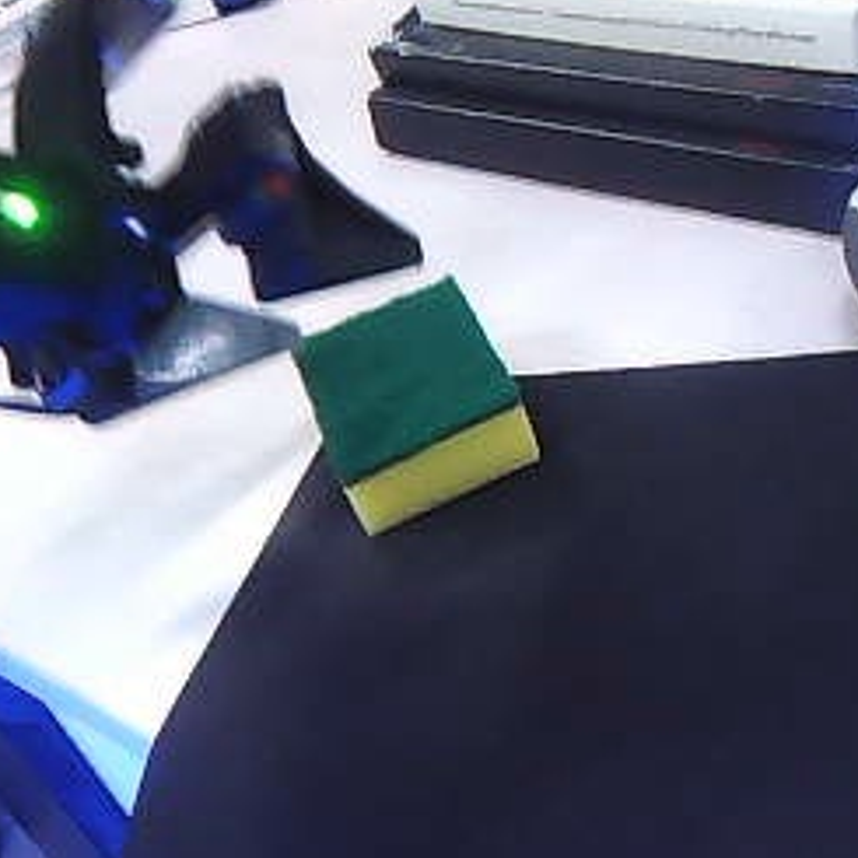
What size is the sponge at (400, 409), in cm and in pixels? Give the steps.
Real span ≈ 6.9 cm
Edge pixels: (325, 444), (503, 362)
Span in the image = √((503 - 325)² + (444 - 362)²) = 196 px
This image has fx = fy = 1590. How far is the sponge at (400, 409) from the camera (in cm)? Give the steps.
Distance from the camera = focal length × real span / span in the image = 1590 × 6.9 / 196 = 56.0 cm
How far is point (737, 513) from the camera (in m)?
0.517
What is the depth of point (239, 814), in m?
0.490
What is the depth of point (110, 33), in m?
0.503
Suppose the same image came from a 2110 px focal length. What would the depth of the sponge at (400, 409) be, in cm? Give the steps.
Distance from the camera = focal length × real span / span in the image = 2110 × 6.9 / 196 = 74.3 cm
